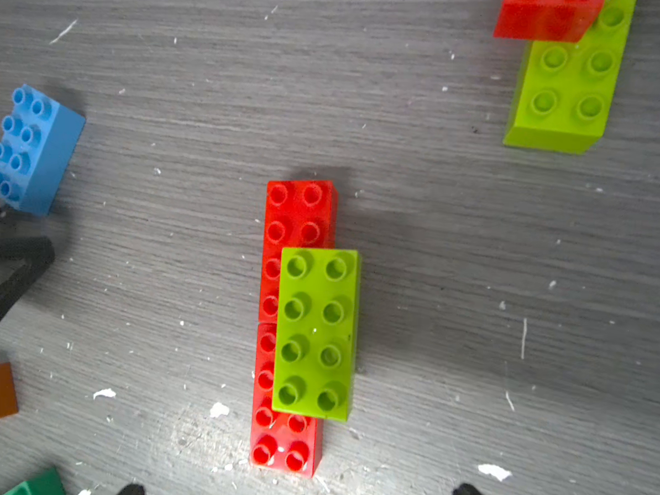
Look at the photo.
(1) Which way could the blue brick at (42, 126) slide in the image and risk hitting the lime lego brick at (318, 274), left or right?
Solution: right
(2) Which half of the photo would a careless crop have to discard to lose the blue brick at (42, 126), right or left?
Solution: left
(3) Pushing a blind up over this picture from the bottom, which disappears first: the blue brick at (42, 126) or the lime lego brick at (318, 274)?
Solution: the lime lego brick
